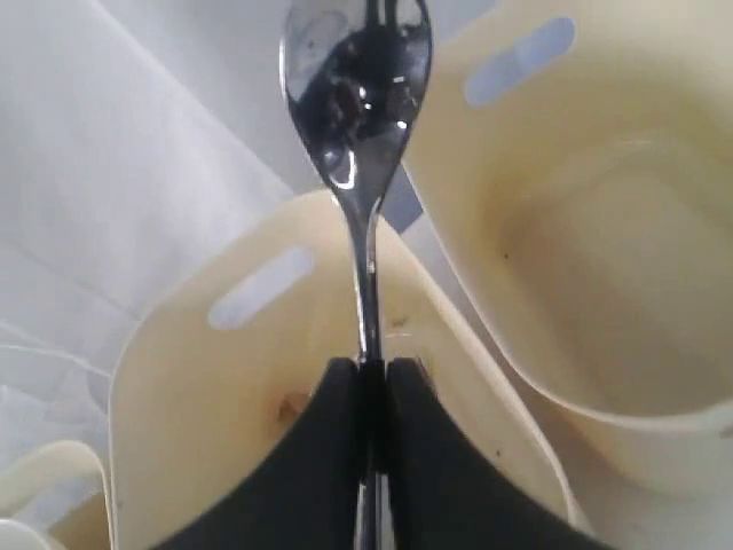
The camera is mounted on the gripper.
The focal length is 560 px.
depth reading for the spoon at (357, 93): 10 centimetres.
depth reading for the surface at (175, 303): 34 centimetres.
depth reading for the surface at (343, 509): 7 centimetres.
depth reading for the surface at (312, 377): 42 centimetres.
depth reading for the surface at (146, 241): 45 centimetres.
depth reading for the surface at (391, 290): 38 centimetres.
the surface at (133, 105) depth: 39 centimetres.
